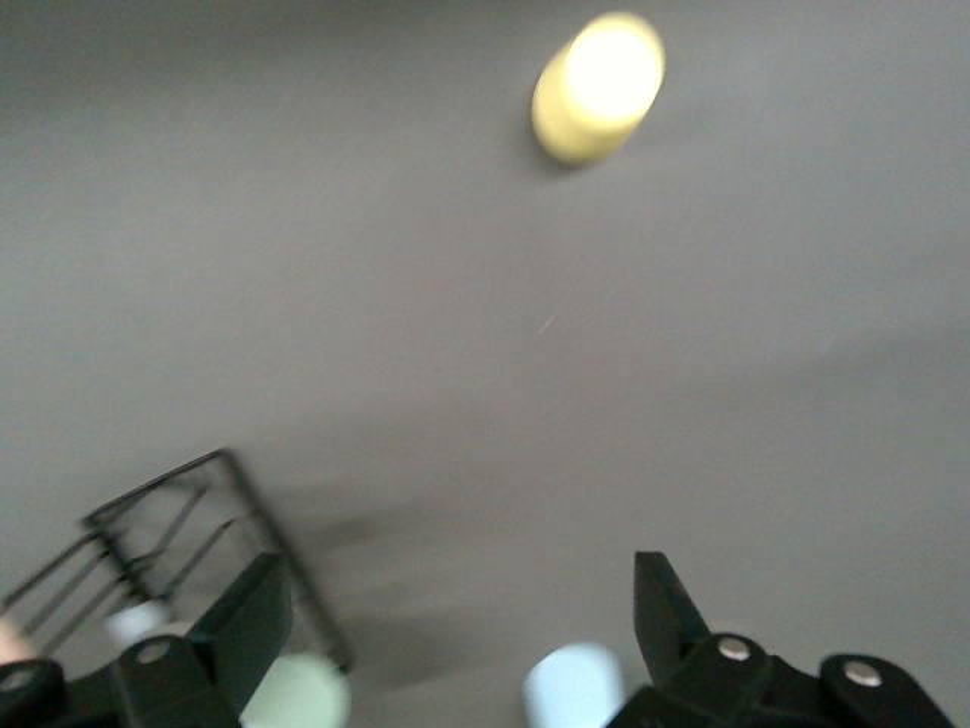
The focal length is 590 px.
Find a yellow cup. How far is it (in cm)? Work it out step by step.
Location: (597, 90)
Opposite edges: (560, 50), (637, 128)
Apparent size = √((637 - 560)² + (128 - 50)²) = 110 px
Real size ≈ 6.5 cm
Depth = focal length · real size / apparent size = 590 · 6.5 / 110 = 34.9 cm
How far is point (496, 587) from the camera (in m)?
0.510
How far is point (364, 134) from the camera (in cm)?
42.2
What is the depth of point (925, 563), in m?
0.514
